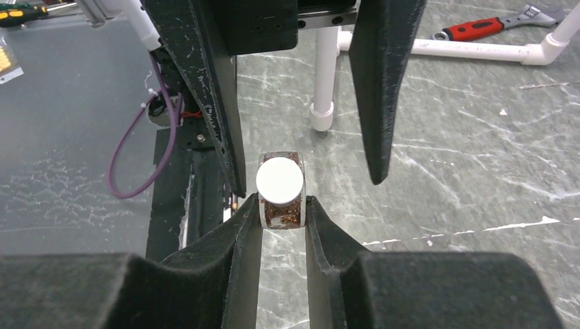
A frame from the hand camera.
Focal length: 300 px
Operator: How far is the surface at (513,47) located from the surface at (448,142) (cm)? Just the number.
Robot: 22.0
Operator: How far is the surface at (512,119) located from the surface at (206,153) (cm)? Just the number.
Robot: 49.2
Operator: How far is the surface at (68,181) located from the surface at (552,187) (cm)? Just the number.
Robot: 72.5
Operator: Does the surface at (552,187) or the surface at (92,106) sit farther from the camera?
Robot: surface at (92,106)
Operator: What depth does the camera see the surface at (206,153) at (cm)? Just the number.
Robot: 47.2
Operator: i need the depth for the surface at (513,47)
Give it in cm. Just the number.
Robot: 50.2
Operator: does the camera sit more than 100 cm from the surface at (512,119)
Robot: No.
